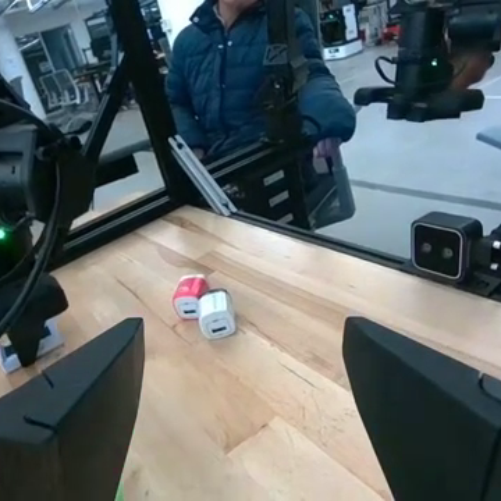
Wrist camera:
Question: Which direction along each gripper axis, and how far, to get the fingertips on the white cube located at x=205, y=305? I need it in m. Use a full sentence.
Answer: It's 0.01 metres to the left, 0.12 metres down and 0.26 metres forward in the gripper's frame.

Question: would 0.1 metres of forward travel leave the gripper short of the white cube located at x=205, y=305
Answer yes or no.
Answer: yes

